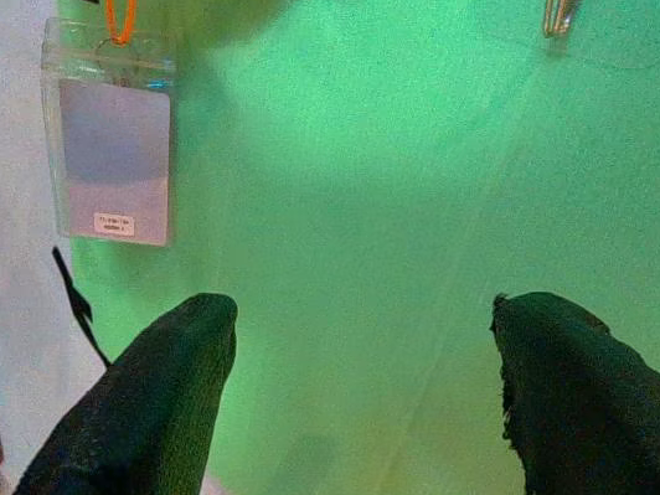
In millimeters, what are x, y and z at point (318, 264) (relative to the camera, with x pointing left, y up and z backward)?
(5, -7, -196)

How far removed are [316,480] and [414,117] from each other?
6.59 inches

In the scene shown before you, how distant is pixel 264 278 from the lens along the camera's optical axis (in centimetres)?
22.0

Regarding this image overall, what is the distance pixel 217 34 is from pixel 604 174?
15.3 cm

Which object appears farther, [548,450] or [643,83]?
[643,83]

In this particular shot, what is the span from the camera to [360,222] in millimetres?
178

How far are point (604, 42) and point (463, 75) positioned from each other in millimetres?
36

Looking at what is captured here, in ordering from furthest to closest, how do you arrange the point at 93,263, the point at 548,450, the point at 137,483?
1. the point at 93,263
2. the point at 548,450
3. the point at 137,483

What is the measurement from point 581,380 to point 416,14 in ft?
0.379

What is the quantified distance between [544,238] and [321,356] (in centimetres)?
10.4

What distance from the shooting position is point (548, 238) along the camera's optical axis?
13.7 centimetres

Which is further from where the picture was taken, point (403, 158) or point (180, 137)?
point (180, 137)

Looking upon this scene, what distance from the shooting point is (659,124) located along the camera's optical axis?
0.115 m

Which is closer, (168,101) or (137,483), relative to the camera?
(137,483)

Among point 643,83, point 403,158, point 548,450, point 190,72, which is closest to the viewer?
point 548,450

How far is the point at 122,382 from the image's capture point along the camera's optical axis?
0.227ft

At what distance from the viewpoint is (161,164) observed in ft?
0.784

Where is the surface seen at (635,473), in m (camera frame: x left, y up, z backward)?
(-0.037, -0.028, -0.061)

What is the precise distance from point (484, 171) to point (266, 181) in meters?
0.093

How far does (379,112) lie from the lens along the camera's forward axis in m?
0.163

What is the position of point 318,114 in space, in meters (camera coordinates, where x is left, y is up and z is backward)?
(0.004, 0.047, -0.179)

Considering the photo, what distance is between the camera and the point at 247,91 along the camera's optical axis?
20.0 cm

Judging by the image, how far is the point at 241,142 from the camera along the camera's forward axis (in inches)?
8.24
